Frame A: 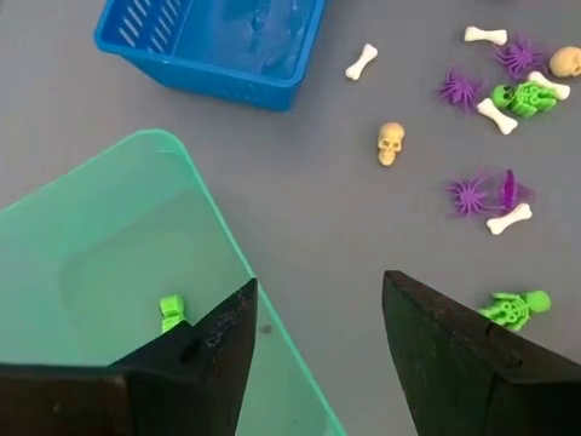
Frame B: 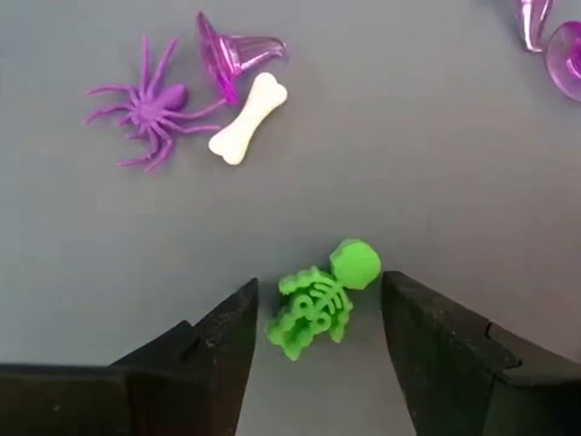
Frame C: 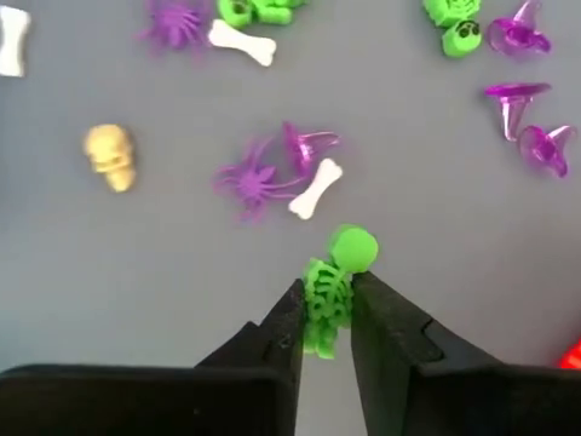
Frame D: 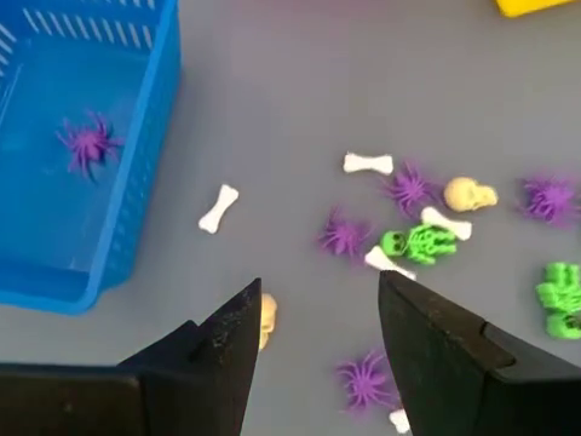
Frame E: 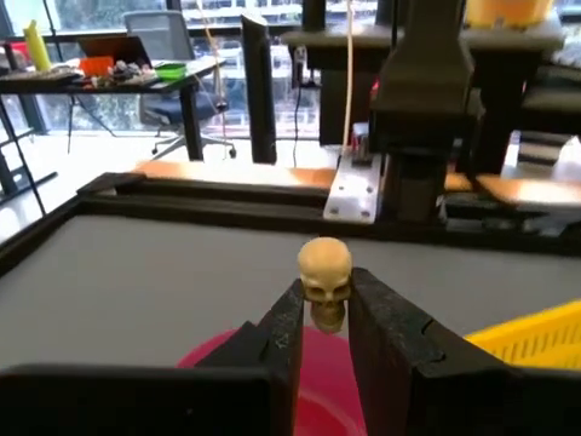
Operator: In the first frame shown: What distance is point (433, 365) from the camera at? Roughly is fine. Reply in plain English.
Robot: The camera is 77 millimetres from point (433, 365).
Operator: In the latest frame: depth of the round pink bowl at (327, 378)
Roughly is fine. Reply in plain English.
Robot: The depth is 224 millimetres.
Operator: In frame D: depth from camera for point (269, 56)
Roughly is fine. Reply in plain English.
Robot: Close to 218 millimetres.
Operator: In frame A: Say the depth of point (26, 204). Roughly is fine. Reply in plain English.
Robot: 177 millimetres from the camera.
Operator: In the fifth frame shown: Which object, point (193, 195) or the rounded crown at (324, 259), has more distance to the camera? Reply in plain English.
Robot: It would be point (193, 195).
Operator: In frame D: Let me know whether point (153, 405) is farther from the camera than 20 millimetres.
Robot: Yes
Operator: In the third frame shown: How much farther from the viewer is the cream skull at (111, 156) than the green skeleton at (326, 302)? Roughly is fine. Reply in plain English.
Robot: It's 43 millimetres deeper.
